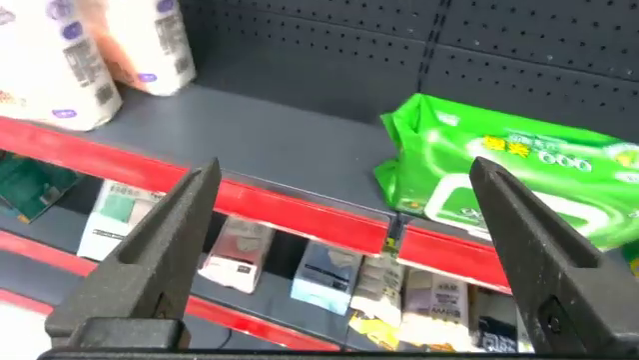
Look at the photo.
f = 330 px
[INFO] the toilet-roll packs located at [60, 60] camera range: 319 millimeters
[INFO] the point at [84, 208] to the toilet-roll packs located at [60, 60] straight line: 597 millimeters
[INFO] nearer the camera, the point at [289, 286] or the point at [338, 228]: the point at [338, 228]
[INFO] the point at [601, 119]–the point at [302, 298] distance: 582 millimeters
